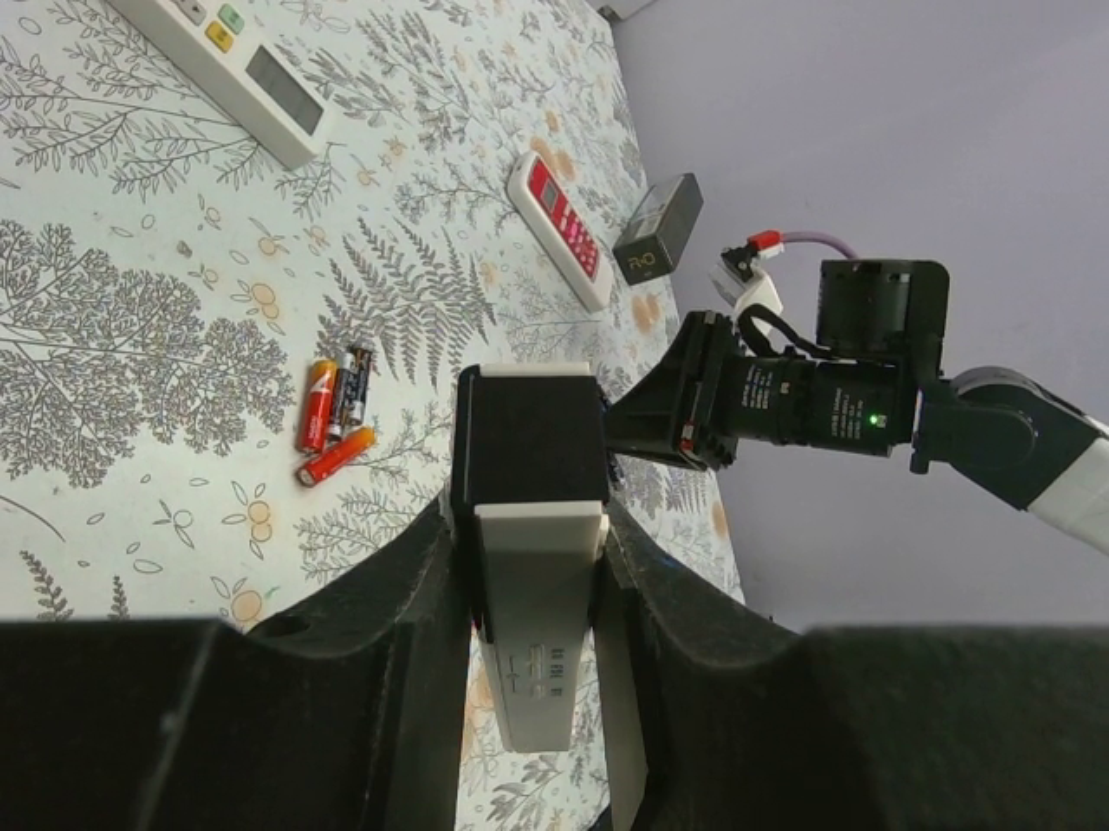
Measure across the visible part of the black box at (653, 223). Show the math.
Actual span ≈ 5.9 cm
Edges: (636, 213), (685, 244)
Span in the image = √((685 - 636)² + (244 - 213)²) = 58 px
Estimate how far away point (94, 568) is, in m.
0.217
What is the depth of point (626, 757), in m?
0.079
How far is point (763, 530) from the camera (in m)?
0.782
